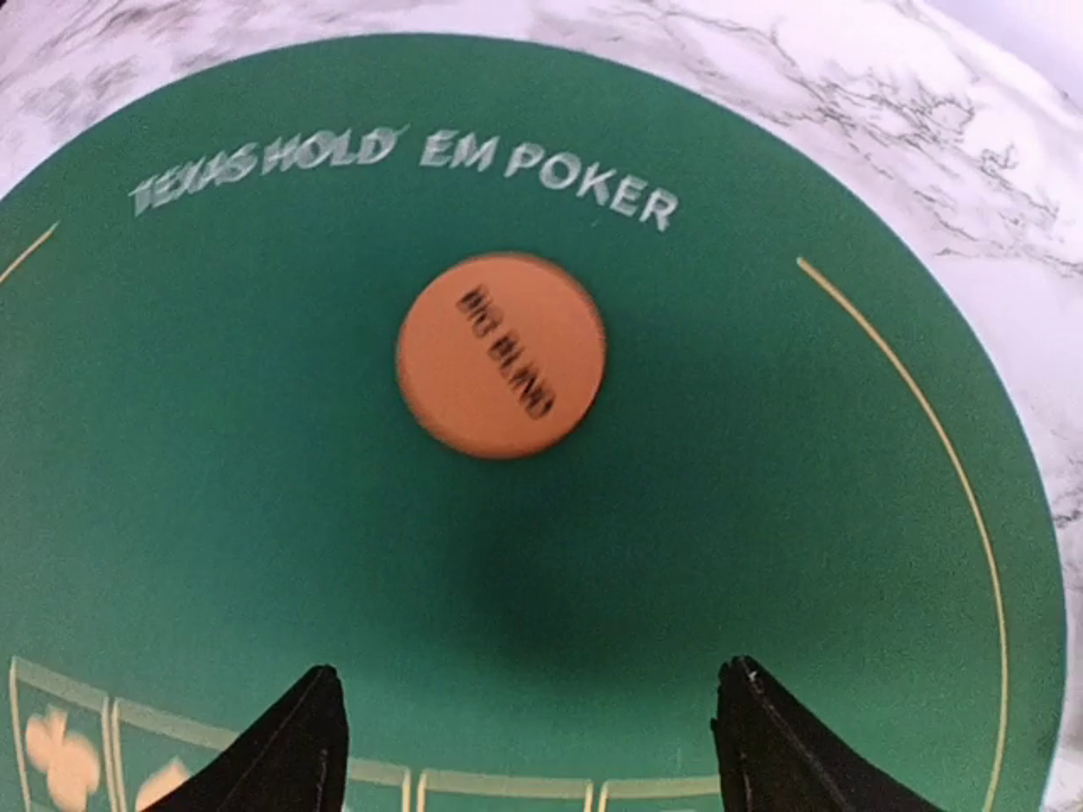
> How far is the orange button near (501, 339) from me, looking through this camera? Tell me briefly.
The distance between the lens and the orange button near (501, 339) is 14.0 cm.
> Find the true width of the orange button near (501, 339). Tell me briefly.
To fit around the orange button near (501, 339), the fingers should spread 5.0 cm.
